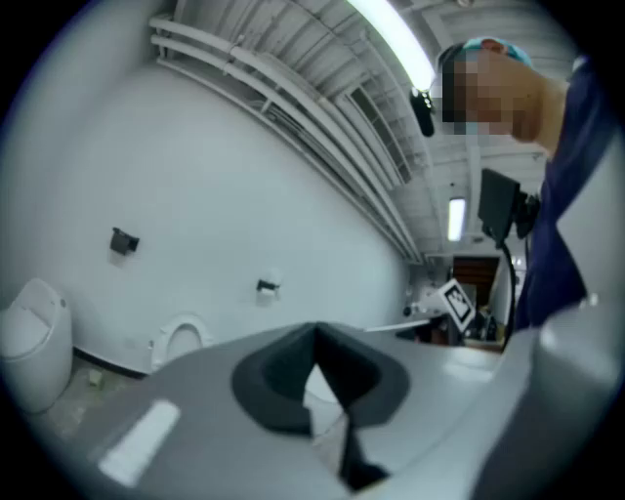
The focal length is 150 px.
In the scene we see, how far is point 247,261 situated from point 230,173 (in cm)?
72.6

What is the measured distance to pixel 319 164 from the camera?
151.1cm

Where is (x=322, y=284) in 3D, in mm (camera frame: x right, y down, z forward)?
(116, 401, 1667)

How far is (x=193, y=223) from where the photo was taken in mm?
863

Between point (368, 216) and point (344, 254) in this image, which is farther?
point (368, 216)

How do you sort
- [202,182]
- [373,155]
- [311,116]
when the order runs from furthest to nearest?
[373,155], [311,116], [202,182]

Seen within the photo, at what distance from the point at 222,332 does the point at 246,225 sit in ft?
2.889

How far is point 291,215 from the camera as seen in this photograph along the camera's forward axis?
1400 millimetres

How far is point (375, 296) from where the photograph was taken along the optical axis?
2.557 metres

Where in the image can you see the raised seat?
[180, 336]

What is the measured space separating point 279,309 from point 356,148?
1.721 m

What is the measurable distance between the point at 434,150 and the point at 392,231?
68.03 inches

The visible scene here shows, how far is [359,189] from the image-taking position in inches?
75.00

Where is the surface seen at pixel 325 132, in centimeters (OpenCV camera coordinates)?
(12.5, -113.0, 119.3)

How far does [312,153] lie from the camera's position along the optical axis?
59.34 inches

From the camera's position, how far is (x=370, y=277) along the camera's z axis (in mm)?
2407

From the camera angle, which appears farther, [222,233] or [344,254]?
[344,254]

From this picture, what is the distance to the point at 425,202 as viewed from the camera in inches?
78.18
